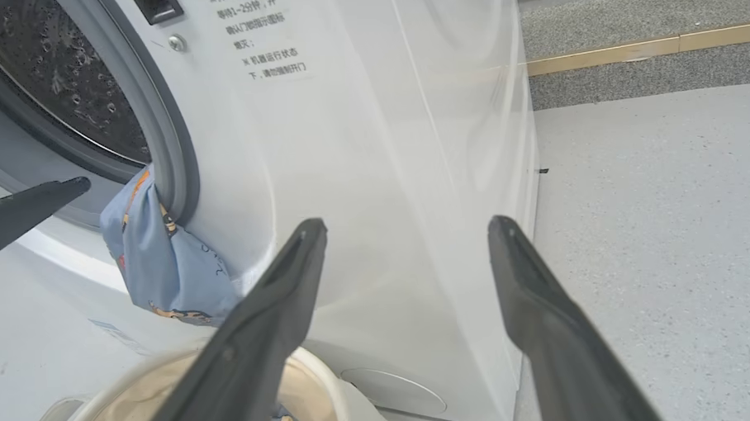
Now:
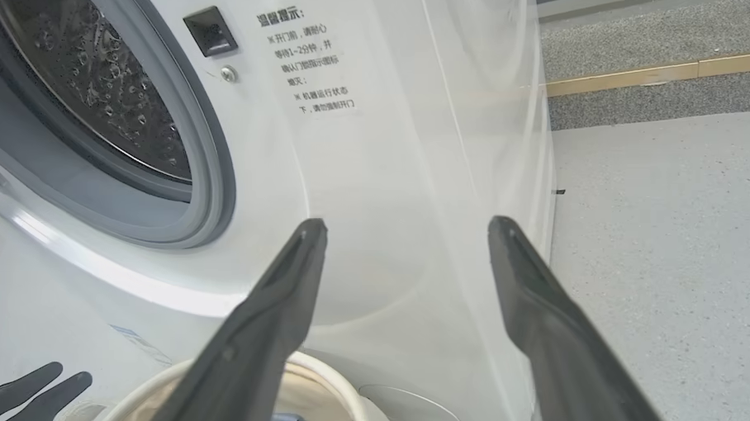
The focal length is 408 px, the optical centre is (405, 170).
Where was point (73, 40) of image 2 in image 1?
[35, 25]
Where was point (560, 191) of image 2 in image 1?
[543, 171]
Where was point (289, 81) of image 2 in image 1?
[235, 44]
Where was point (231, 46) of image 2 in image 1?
[177, 12]
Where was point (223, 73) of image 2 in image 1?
[171, 43]
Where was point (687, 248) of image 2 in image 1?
[670, 222]
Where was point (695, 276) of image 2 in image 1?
[677, 249]
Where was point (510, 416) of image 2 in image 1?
[492, 394]
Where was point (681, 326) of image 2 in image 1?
[664, 299]
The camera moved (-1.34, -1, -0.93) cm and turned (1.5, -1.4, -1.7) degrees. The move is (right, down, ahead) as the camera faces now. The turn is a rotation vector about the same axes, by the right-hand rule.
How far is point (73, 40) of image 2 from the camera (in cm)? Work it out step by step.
Match in image 1: (35, 25)
Lens distortion: too large to triangulate
Estimated depth ~ 44.7 cm
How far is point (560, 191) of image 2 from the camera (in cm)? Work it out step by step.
Match in image 1: (543, 171)
Lens distortion: small
Corrected for the turn = (543, 171) rotated by (-1.5, 1.4, 1.7) degrees = (554, 186)
Disparity in x = 554 - 560 = -6 px, too small to triangulate
Estimated depth ~ 71.2 cm
